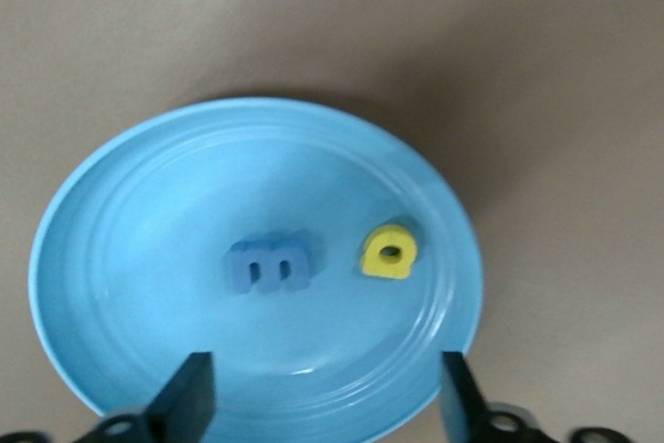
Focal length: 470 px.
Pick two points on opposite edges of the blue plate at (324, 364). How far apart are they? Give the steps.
Actual span ~ 19.1 cm
Edge pixels: (30, 281), (481, 281)
Apparent span = 481 - 30 = 451 px
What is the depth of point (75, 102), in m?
0.189
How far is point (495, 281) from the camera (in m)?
0.243
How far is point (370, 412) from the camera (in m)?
0.247
